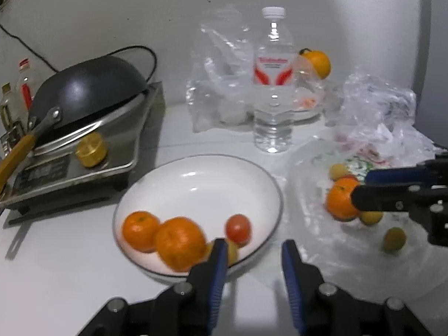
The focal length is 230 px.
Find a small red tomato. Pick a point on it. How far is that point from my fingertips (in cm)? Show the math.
Where the fingertips would meet: at (251, 249), depth ≈ 13.1 cm
Small red tomato: at (238, 228), depth ≈ 19.6 cm
Forward = object depth − fingertip depth = 19.6 − 13.1 = 6.5 cm
Right of the fingertips ≈ -1.2 cm
Down from the fingertips ≈ -0.1 cm
Total distance = √(forward² + right² + down²) = √(6.5² + (-1.2)² + (-0.1)²) = 6.6 cm
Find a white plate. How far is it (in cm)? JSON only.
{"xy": [206, 189], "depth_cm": 27.7}
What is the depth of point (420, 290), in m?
0.157
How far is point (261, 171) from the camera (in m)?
0.260
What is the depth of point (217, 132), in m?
0.426
